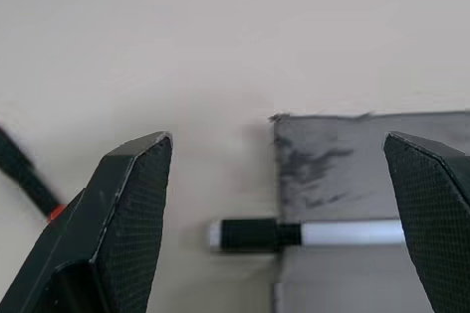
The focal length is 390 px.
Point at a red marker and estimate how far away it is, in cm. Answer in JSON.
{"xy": [11, 160], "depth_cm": 21.4}
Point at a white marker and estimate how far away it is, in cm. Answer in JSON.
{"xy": [307, 234], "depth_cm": 17.0}
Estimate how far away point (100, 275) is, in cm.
5.9
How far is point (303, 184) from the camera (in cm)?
18.3
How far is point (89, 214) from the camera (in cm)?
6.5
